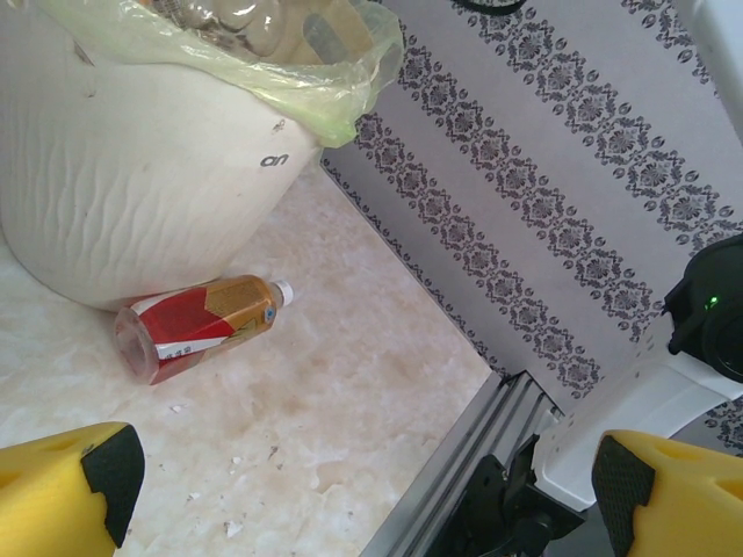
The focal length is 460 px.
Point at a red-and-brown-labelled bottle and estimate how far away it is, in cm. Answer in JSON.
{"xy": [171, 331], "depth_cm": 38.7}
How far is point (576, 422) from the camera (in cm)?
39.6
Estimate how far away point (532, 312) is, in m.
0.740
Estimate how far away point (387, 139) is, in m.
0.789
